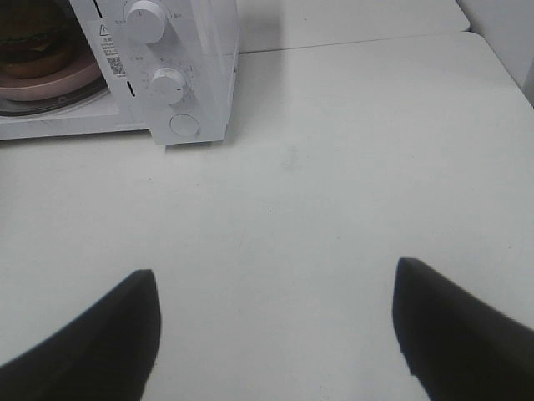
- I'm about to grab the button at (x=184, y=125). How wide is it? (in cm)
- 3.5 centimeters.
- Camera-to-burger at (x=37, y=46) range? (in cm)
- 51.4 centimeters.
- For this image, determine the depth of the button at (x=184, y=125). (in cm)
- 51.7 centimeters.
